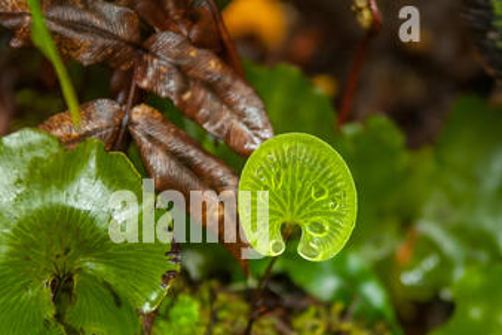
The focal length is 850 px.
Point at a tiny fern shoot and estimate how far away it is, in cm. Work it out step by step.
Position in the image: (297, 197)
Opposite edges: (266, 142), (331, 256)
Apparent size = √((331 − 266)² + (256 − 142)²) = 131 px
True size ≈ 3.7 cm
Distance = focal length × true size / apparent size = 850 × 3.7 / 131 = 24.0 cm
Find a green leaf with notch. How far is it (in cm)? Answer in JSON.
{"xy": [46, 246], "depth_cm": 24.6}
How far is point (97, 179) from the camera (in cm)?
24.6
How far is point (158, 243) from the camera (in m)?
0.247
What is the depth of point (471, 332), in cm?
31.2
